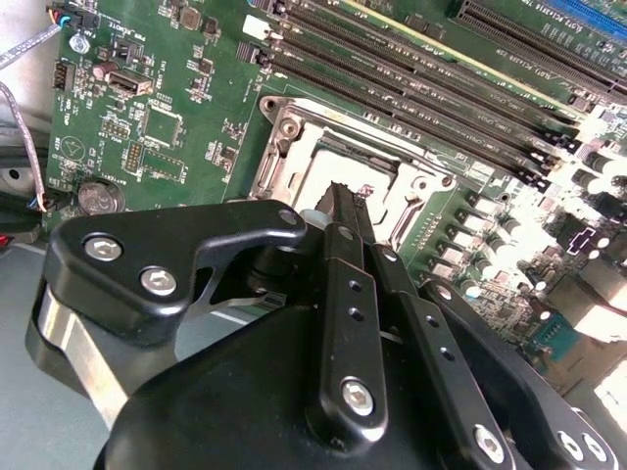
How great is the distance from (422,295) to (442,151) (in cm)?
9.5

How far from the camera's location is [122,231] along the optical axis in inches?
3.09

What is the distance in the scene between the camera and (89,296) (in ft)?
0.222

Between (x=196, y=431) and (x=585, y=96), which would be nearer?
(x=196, y=431)

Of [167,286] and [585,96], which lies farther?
[585,96]

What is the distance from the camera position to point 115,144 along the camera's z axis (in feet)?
0.628

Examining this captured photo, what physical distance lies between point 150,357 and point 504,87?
17.4 cm

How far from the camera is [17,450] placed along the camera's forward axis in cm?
13.3

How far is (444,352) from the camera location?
8.5 cm

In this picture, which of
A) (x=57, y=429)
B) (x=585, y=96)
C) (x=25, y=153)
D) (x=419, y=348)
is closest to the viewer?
(x=419, y=348)

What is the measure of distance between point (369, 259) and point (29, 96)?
0.640 feet

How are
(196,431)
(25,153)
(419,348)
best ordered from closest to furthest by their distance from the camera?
(196,431) < (419,348) < (25,153)

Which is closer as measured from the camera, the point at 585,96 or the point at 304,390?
the point at 304,390

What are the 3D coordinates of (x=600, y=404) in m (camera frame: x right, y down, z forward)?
(0.149, 0.089, 0.199)

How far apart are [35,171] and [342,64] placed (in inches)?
5.84

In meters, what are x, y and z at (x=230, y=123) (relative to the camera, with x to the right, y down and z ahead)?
(-0.039, -0.052, 0.185)

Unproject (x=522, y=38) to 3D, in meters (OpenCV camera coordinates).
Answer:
(0.086, -0.080, 0.157)

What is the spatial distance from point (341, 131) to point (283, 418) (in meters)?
0.143

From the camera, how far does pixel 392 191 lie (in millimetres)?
190

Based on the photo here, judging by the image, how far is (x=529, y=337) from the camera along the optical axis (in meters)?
0.237

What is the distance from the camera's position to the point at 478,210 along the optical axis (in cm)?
19.3

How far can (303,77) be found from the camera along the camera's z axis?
0.170 m
